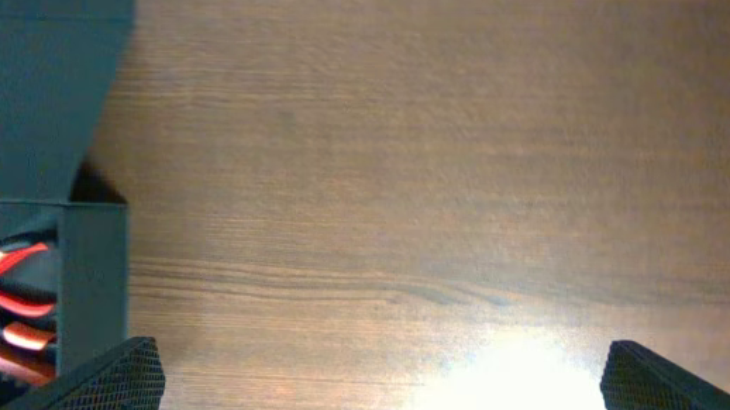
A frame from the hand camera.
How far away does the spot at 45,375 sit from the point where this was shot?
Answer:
40.1 centimetres
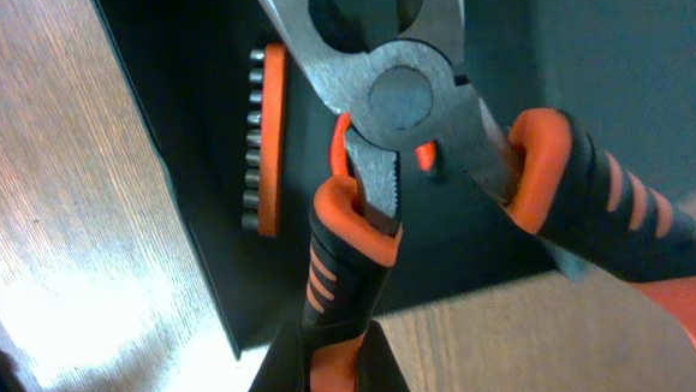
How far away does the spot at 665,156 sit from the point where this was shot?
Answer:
26.8 centimetres
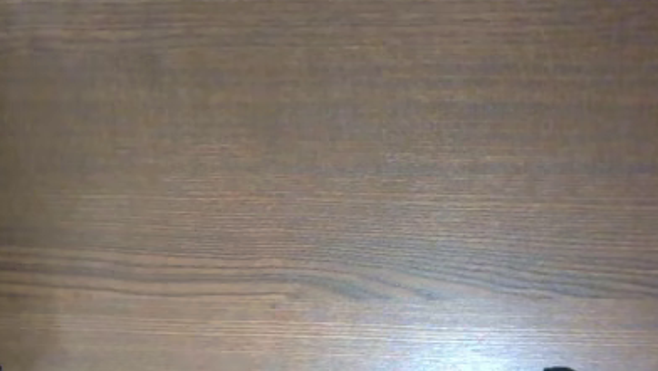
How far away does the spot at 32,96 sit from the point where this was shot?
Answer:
35.6 centimetres
